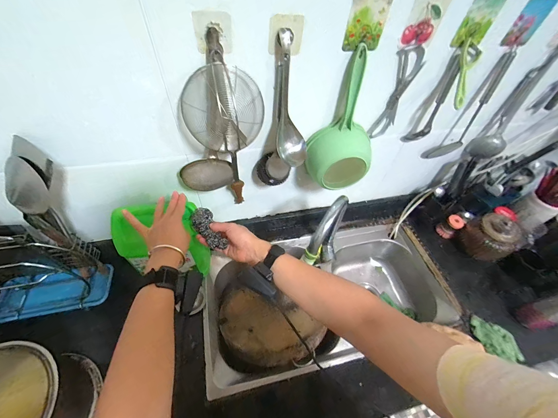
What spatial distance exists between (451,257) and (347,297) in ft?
2.405

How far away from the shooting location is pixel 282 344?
25.26 inches

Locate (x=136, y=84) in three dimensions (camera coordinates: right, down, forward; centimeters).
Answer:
(-25.8, -22.5, 43.7)

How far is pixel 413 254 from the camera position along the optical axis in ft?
2.812

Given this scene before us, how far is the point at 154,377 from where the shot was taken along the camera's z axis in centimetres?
30.2

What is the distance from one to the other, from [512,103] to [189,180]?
2.929 ft

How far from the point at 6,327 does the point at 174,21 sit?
2.793 feet

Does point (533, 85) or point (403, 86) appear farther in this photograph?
point (533, 85)

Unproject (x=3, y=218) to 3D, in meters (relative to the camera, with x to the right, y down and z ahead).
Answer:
(-0.650, 0.023, 0.570)

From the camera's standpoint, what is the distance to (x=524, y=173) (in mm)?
821

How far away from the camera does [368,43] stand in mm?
456

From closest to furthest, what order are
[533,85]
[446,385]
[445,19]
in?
[446,385] < [445,19] < [533,85]

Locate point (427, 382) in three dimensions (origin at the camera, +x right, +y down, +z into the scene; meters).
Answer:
(0.172, 0.202, 0.281)

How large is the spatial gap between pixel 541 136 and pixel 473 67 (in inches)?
16.75

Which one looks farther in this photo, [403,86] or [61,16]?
[403,86]

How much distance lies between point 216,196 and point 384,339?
56.2 cm

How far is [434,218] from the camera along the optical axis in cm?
87.8

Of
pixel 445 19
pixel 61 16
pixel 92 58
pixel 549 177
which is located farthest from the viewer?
pixel 549 177

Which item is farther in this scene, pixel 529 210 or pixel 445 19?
pixel 529 210

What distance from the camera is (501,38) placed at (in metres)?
0.522

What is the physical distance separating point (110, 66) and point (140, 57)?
60 millimetres

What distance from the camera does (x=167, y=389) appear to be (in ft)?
1.005

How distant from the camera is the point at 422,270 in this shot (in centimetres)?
82.6
